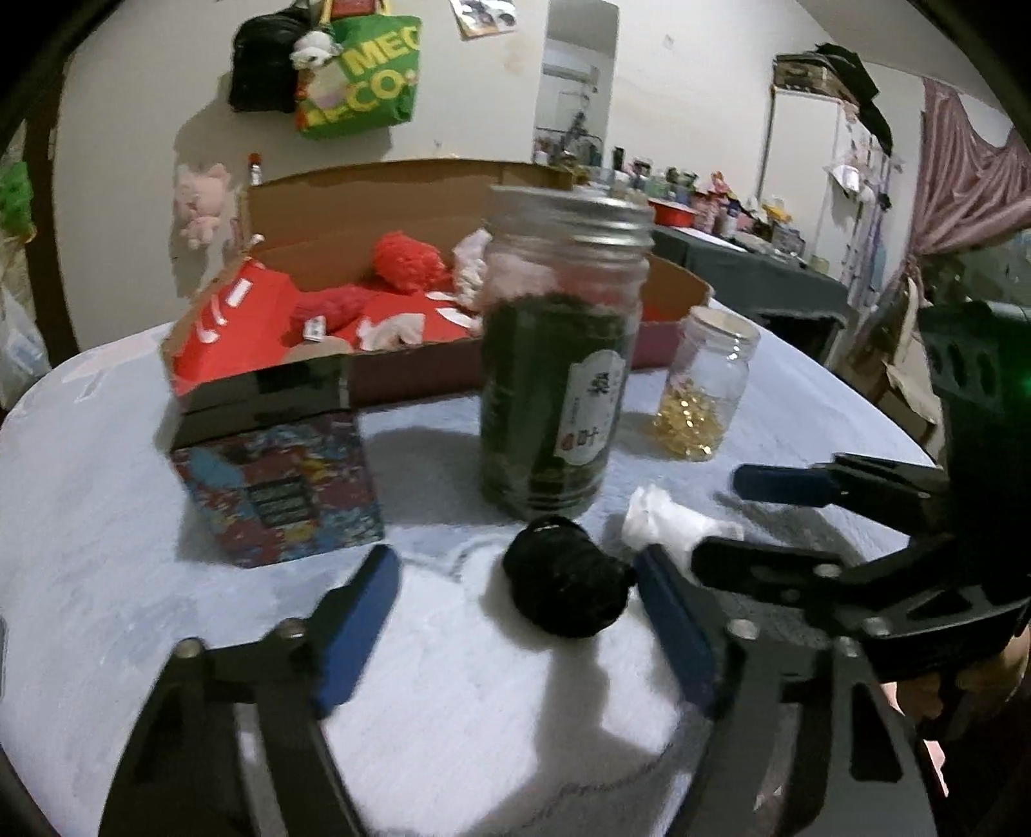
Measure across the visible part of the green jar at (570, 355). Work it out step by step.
Actual size ≈ 5.2 cm
Edges: (482, 344), (631, 363)
Size in pixels = √((631 − 482)² + (363 − 344)²) = 150 px
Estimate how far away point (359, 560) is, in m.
0.142
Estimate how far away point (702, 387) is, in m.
0.183
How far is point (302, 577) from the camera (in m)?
0.131
